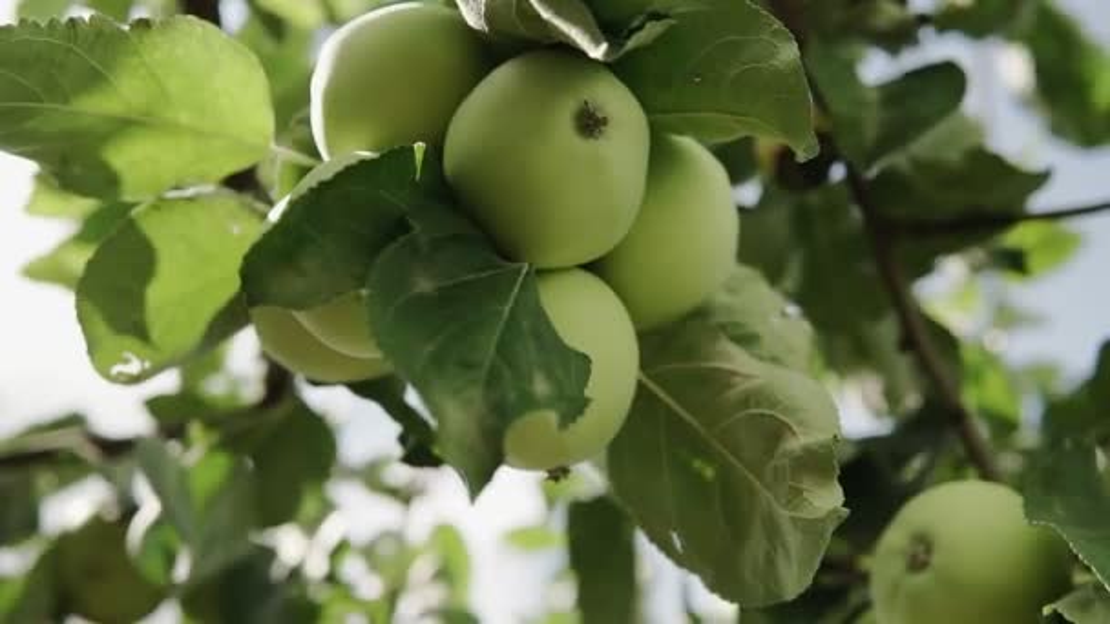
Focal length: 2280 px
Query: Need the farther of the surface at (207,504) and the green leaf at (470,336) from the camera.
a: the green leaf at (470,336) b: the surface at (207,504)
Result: b
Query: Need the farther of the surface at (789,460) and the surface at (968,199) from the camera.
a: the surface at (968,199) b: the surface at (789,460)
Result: a
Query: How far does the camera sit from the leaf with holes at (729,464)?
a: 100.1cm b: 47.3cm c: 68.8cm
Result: c
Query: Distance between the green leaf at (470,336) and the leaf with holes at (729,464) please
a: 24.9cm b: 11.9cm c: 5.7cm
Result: b
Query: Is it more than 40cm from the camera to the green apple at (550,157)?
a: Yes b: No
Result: a
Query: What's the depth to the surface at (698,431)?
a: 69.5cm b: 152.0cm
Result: a
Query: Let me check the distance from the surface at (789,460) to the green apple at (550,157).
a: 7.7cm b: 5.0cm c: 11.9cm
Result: c
